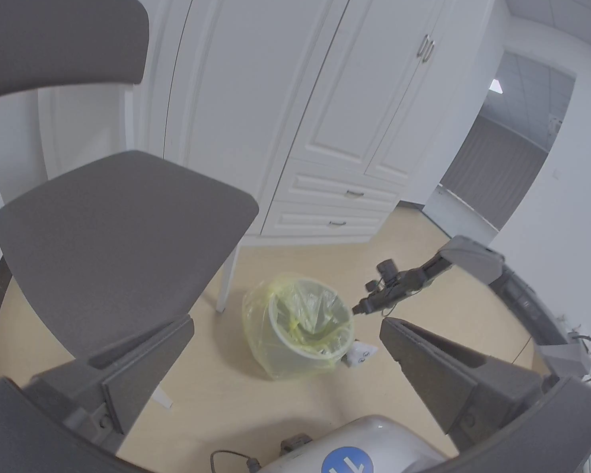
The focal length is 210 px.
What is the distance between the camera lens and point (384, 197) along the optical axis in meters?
1.079

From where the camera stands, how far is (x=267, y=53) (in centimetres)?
42.8

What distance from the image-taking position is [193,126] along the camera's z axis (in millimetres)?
492

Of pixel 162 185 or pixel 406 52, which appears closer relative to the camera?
pixel 162 185

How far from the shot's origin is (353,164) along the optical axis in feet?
2.720

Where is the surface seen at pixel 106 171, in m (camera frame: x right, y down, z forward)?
(-0.366, -0.119, 0.296)

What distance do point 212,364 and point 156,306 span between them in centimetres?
45.2

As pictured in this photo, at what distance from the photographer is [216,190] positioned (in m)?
0.389

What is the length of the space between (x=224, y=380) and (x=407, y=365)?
0.600 meters

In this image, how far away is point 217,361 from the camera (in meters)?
0.529

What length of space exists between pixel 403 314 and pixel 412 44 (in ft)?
3.906

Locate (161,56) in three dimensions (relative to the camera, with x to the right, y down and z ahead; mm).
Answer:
(-324, -432, 331)

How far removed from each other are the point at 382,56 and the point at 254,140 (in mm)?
542

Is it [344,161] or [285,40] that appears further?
[344,161]

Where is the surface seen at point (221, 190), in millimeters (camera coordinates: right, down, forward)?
(-151, -92, 397)

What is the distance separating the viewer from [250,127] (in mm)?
564

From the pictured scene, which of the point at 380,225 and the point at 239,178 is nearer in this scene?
the point at 239,178

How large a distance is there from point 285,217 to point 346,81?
0.577 m

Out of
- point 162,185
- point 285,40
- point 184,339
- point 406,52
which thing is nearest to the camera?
point 184,339

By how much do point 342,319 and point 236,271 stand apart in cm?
46.6

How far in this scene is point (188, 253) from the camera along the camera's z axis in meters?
0.249

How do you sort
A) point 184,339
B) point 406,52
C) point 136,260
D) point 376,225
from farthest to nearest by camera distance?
point 376,225 > point 406,52 > point 136,260 > point 184,339

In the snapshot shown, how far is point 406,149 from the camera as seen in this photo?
89.2 centimetres
